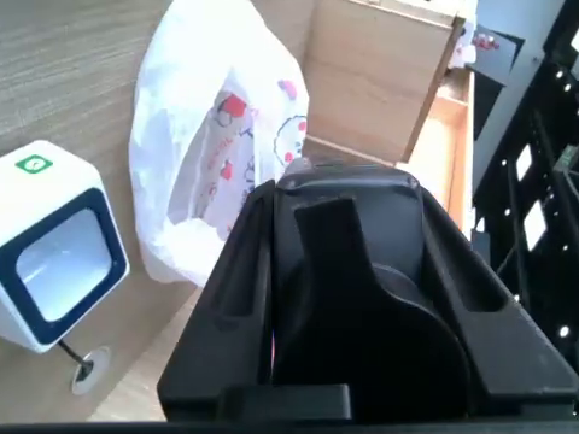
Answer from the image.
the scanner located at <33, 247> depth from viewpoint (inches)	9.8
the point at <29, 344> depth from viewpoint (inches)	10.9
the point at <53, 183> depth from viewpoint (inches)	10.2
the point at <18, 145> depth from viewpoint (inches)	10.9
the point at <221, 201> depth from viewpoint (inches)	22.2
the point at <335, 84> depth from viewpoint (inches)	30.8
